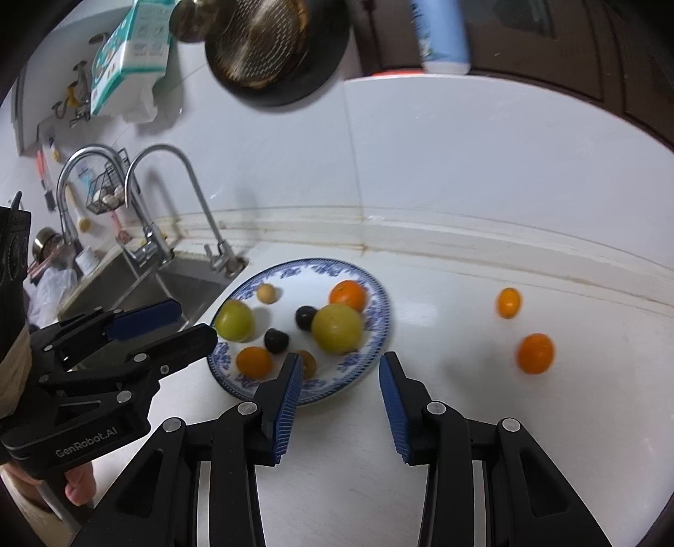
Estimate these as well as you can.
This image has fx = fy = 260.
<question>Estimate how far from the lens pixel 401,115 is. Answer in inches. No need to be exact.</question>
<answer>10 inches</answer>
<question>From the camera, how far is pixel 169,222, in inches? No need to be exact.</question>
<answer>23 inches</answer>
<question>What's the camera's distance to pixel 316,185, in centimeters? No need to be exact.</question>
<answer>37 centimeters</answer>
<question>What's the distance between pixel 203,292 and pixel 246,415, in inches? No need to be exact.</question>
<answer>16 inches</answer>
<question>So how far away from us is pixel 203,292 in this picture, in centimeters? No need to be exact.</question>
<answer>41 centimeters</answer>
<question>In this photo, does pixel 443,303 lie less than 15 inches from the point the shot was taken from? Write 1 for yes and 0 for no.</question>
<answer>1</answer>
